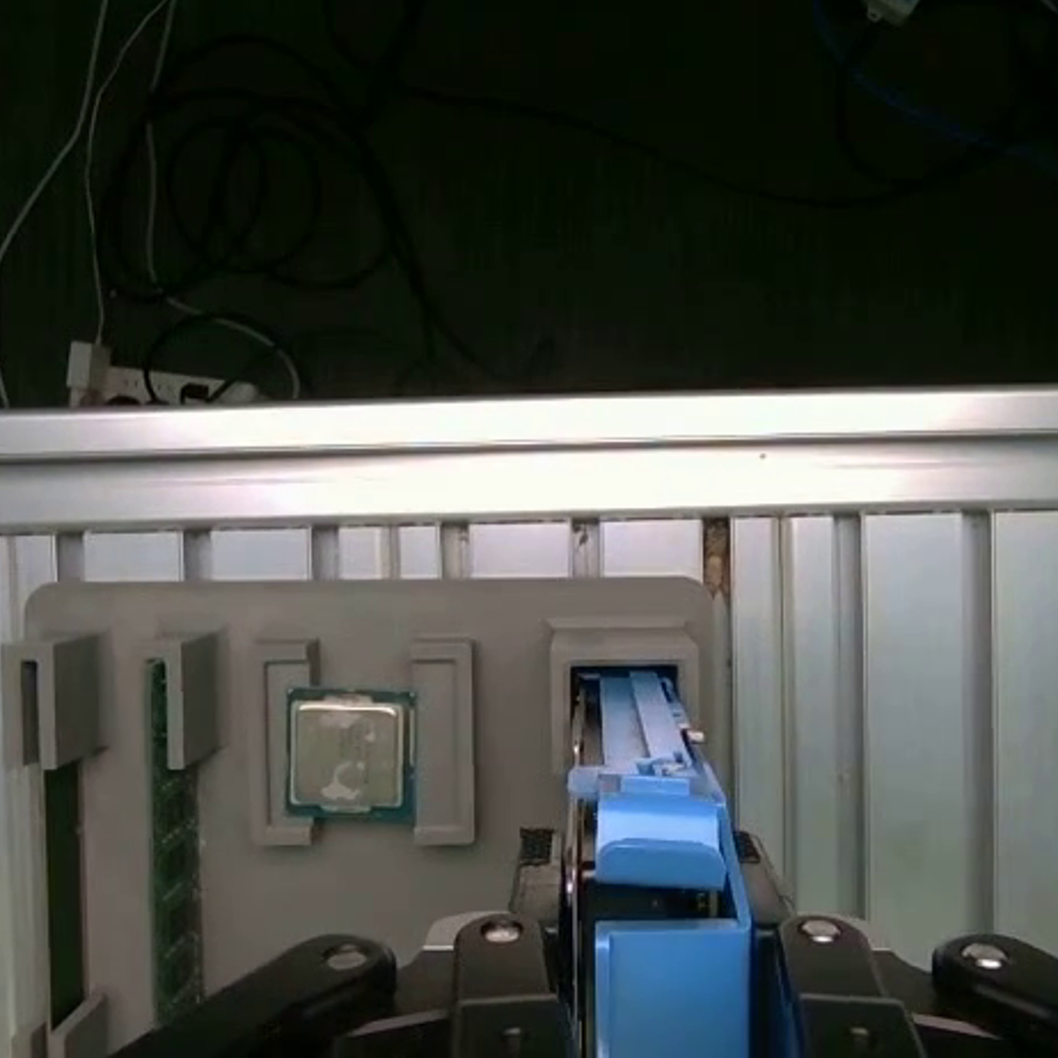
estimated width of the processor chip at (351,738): 3.5 cm
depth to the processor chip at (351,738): 26.0 cm
